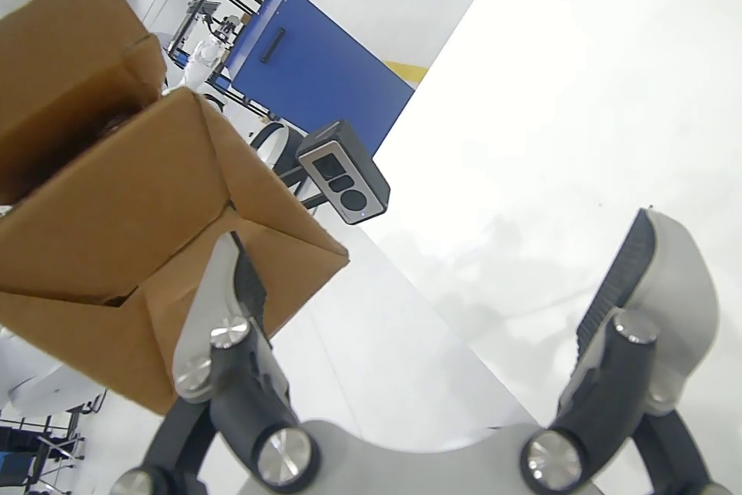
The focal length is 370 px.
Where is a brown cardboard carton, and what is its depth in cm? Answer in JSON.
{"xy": [94, 268], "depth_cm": 10.3}
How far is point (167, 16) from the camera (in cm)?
507.0
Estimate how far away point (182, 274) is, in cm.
11.8
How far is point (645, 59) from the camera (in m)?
0.394
